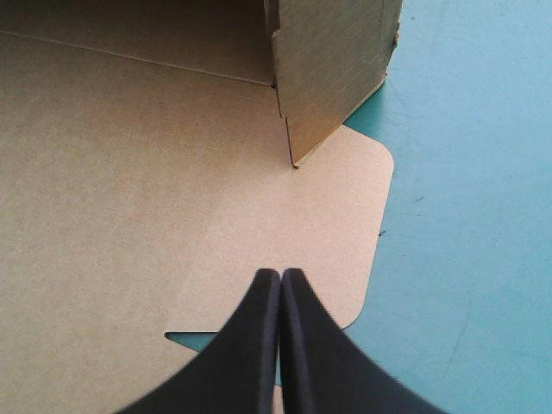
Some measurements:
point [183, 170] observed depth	280 mm
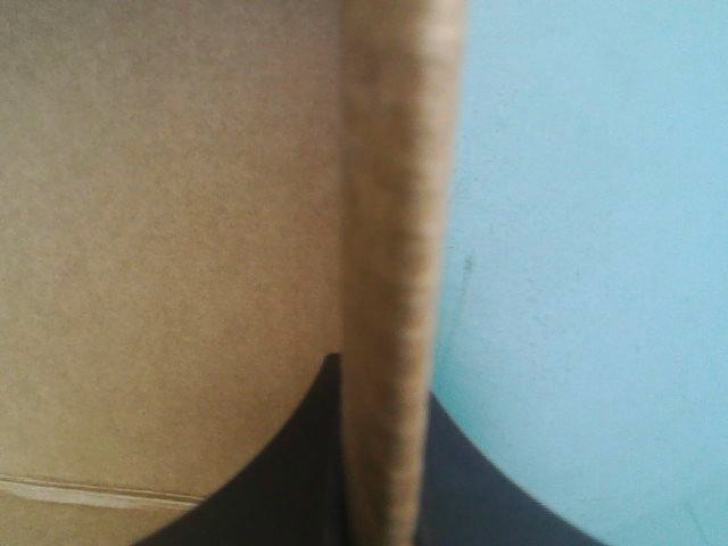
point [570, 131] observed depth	384 mm
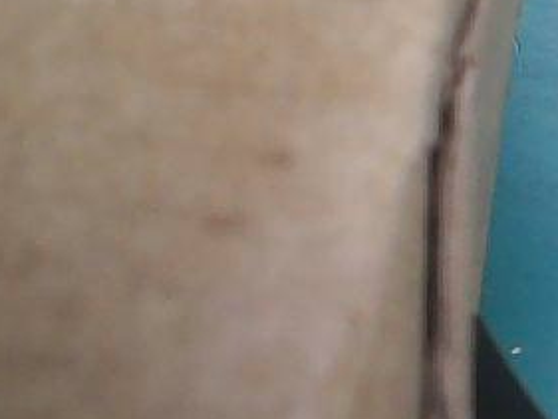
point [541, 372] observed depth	248 mm
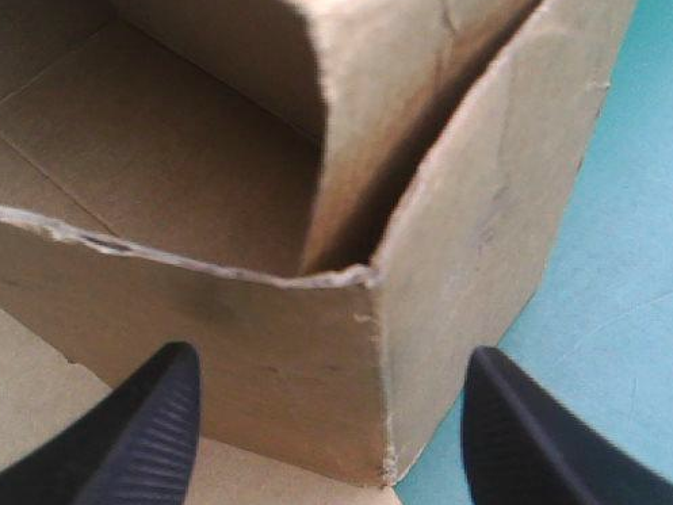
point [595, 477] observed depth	81 mm
